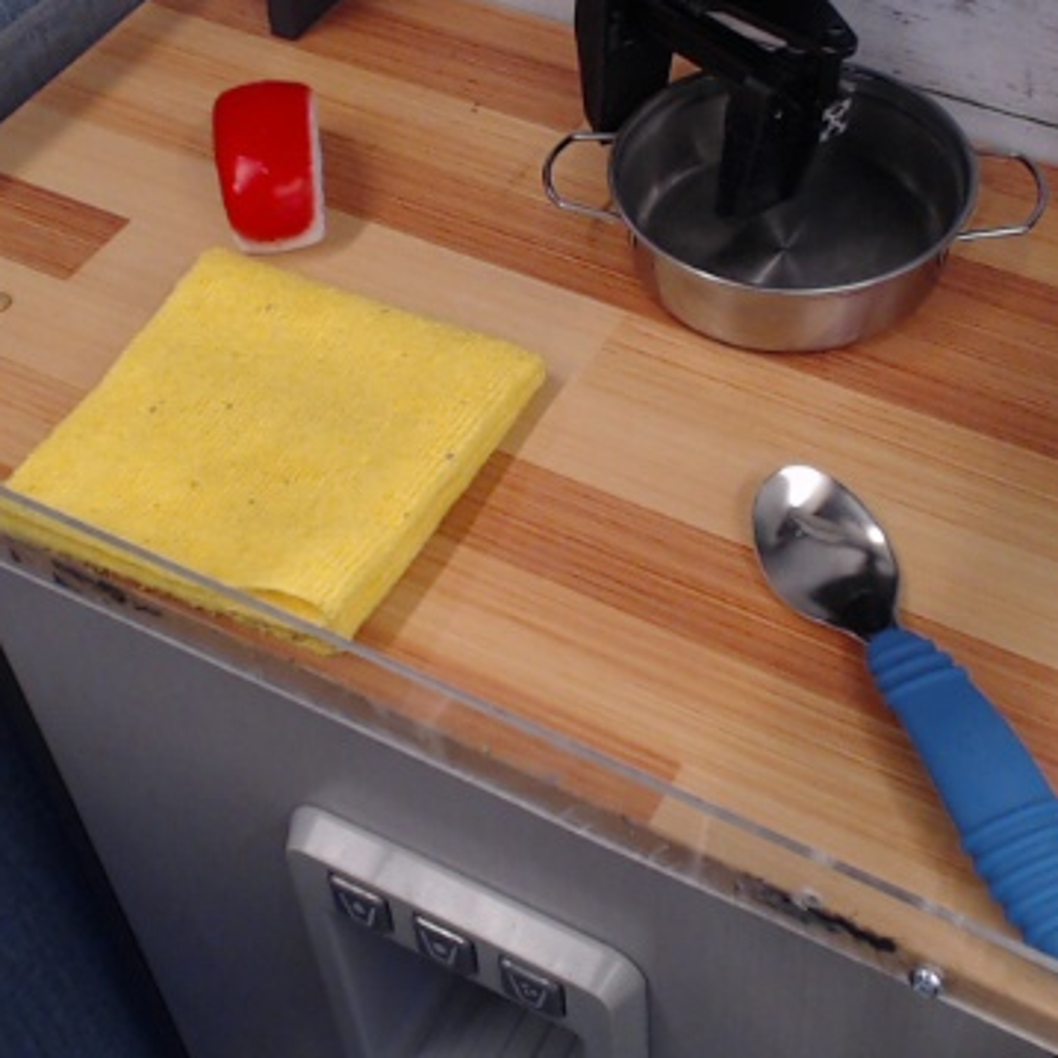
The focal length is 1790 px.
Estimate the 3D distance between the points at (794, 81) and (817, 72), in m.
0.007
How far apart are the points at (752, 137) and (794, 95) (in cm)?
1.5
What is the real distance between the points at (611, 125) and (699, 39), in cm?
5.4
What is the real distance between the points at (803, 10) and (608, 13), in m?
0.07
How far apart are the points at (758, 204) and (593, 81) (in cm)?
6.2
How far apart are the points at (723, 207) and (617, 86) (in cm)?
5.6
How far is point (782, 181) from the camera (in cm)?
50.7
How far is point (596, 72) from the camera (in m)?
0.52
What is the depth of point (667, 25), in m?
0.50
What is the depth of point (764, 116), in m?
0.47
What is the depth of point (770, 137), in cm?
47.5
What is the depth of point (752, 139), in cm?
47.7
